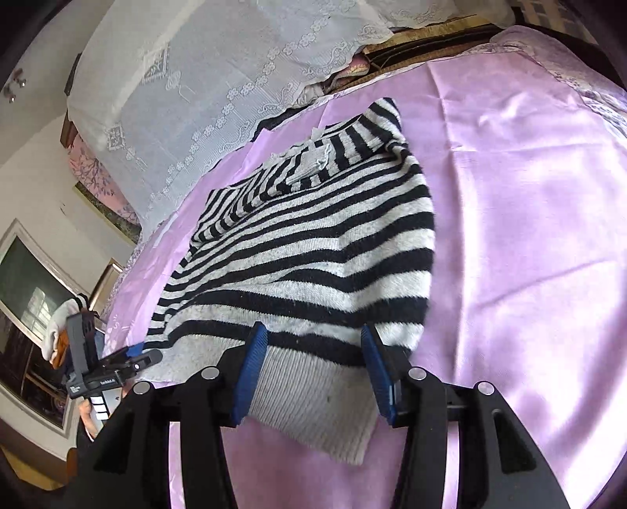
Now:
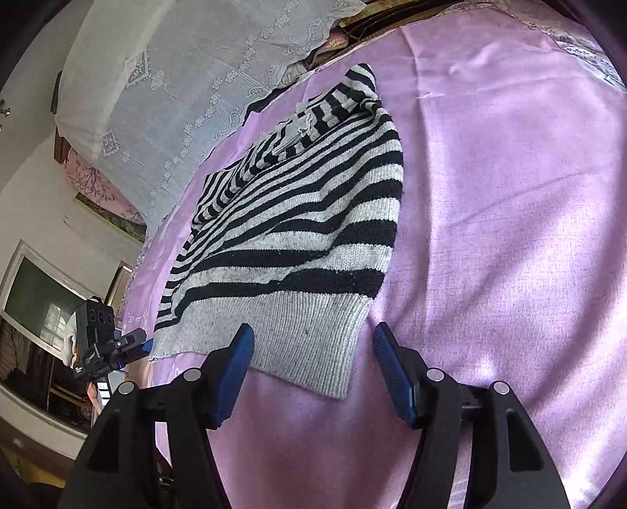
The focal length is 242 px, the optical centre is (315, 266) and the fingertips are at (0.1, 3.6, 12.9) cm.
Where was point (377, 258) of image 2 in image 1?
[407, 335]
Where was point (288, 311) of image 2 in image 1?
[307, 373]
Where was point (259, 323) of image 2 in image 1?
[271, 379]
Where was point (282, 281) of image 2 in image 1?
[298, 337]
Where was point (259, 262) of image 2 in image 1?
[270, 309]
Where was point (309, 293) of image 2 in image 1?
[331, 361]
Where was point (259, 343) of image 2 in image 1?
[270, 399]
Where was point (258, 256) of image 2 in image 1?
[269, 303]
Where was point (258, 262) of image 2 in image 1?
[269, 309]
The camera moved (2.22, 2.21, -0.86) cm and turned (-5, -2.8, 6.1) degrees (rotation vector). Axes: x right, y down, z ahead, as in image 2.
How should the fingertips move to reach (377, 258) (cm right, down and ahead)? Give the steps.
Same point in image 1: (407, 335)
Lens distortion: too large to triangulate
Depth ≈ 11.9 cm
Right of the camera = (x - centre x) * depth / focal length = (377 - 315) * 11.9 / 242 = 3.0 cm
Down from the camera = (y - centre y) * depth / focal length = (258 - 266) * 11.9 / 242 = -0.4 cm
Offset = (right, down, depth) - fingertips = (3.0, -0.4, 11.9) - (0.1, 3.6, 12.9) = (2.9, -4.0, -1.0) cm
Between the fingers? no
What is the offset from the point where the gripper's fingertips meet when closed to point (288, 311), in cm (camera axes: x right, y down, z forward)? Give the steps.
Same point in image 1: (307, 373)
Lens distortion: small
Corrected for the turn = (307, 373) rotated by (5, 2.8, -6.1) degrees = (329, 348)
Disparity in x = 329 - 288 = 41 px
Pixels from centre = 329 - 315 = 14 px
Depth = (focal length * move right - pixels from centre * move ahead) / disparity = (242 * 2.22 - 14 * (-0.86)) / 41 = (537.24 - (-12.04)) / 41 = 549.28 / 41 = 13.4 cm
Right of the camera = (x - centre x) * depth / focal length = (288 - 315) * 13.4 / 242 = -1.5 cm
Down from the camera = (y - centre y) * depth / focal length = (311 - 266) * 13.4 / 242 = 2.5 cm
Offset = (right, down, depth) - fingertips = (-1.5, 2.5, 13.4) - (0.1, 3.6, 12.9) = (-1.6, -1.1, 0.5) cm
Between the fingers? maybe
